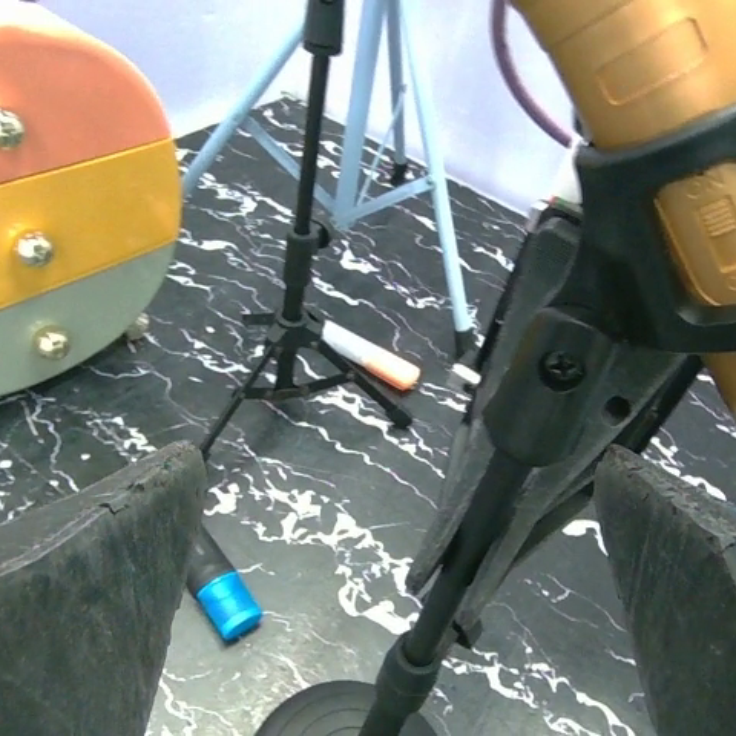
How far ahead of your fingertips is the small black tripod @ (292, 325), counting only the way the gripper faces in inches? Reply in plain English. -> 9.3 inches ahead.
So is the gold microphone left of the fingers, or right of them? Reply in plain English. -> Right, as far as I can tell.
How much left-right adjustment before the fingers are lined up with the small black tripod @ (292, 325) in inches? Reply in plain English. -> Approximately 3.0 inches to the left.
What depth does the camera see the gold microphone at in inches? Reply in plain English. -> Estimated at 4.2 inches.
